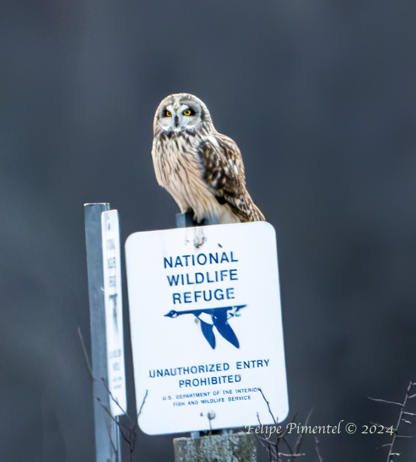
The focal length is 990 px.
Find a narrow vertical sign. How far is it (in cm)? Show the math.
Location: (113, 310)
Endpoints: (109, 210), (117, 414)
Size in pixels = sqrt((117 - 109)^2 + (414 - 210)^2) = 204 px
Real size: about 32.4 cm
Depth = focal length * real size / size in pixels = 990 * 32.4 / 204 = 157.2 cm
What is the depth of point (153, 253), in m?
1.602
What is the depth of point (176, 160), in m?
2.113
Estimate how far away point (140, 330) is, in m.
1.586
